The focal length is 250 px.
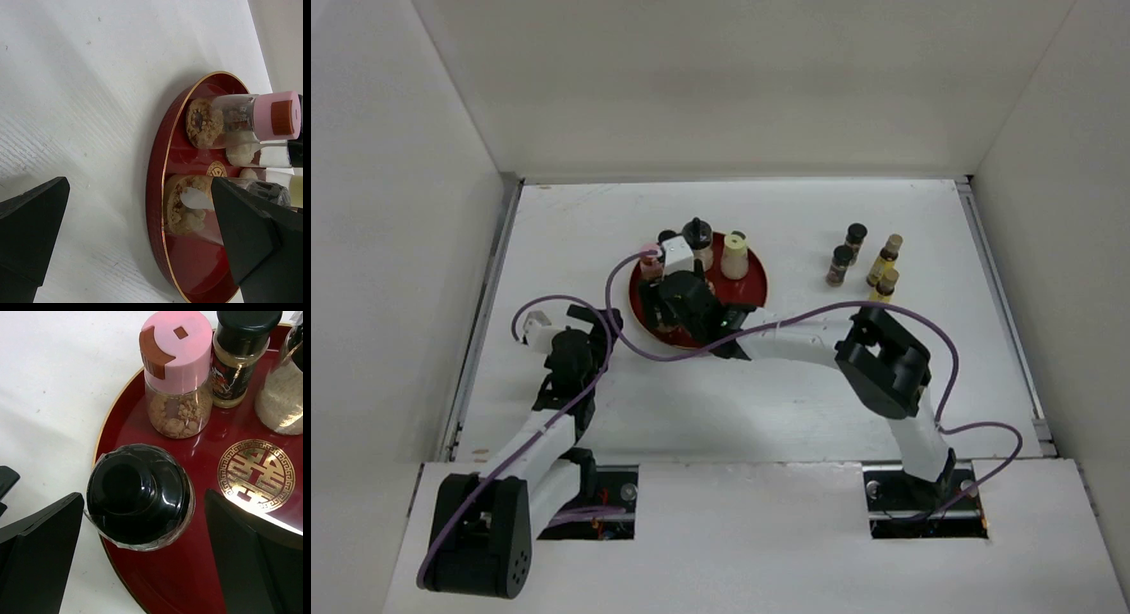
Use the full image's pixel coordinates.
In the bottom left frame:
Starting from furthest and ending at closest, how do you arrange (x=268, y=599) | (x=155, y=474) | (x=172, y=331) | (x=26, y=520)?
(x=172, y=331)
(x=155, y=474)
(x=26, y=520)
(x=268, y=599)

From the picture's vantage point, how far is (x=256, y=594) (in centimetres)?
7.6

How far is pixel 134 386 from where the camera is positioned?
252 millimetres

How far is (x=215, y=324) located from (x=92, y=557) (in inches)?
11.27

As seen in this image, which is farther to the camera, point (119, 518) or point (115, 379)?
point (115, 379)

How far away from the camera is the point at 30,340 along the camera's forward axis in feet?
1.033

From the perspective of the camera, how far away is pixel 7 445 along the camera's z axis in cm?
27.9

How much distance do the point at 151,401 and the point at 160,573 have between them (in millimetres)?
151

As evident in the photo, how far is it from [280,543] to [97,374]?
26.9 centimetres

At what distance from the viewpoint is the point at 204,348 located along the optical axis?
15.0 cm

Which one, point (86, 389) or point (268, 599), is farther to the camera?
point (86, 389)

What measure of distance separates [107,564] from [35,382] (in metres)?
0.225

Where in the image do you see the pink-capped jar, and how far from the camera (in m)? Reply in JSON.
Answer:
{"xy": [176, 374], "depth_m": 0.157}

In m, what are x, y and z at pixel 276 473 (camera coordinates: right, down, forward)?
(0.116, 0.010, 0.230)

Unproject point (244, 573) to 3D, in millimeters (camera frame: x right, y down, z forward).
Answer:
(32, 39, 86)

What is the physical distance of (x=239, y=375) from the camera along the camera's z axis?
0.201m

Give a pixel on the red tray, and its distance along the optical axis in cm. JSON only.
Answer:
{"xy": [194, 582], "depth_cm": 21.5}

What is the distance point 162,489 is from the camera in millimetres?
122

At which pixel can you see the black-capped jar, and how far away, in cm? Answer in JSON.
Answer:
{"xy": [139, 494], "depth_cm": 9.9}

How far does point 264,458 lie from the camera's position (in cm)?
23.5
